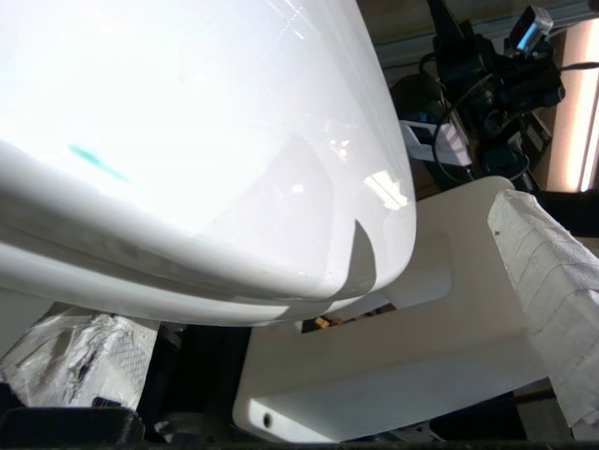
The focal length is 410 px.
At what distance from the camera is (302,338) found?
1.174ft

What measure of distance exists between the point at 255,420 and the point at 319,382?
0.065m

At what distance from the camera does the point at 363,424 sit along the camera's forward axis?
14.47 inches

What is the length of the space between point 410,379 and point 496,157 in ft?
1.362

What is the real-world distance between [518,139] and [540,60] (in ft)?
0.363

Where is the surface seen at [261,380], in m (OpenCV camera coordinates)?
(-0.033, 0.134, 0.349)

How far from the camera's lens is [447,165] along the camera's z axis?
0.605m

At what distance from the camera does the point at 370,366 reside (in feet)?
1.011

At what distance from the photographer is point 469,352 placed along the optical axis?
27.4 cm

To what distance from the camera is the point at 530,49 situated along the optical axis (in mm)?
510

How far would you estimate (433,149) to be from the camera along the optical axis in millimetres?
557

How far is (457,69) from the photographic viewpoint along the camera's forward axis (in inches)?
21.08

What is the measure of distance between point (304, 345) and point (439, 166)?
381 millimetres

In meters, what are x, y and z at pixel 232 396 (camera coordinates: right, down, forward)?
(-0.060, 0.153, 0.358)
